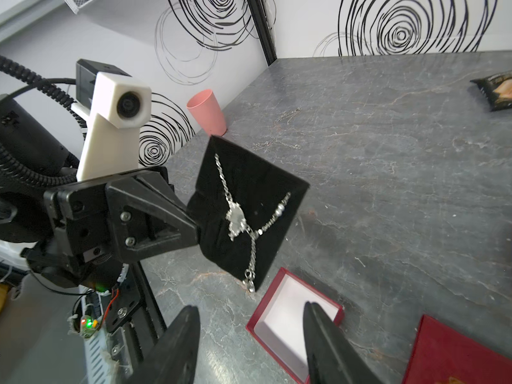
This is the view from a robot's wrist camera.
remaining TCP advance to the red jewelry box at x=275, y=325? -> 0.109 m
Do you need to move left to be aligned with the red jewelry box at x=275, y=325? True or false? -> False
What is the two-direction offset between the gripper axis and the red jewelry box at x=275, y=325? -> Right: 0.029 m, down: 0.174 m
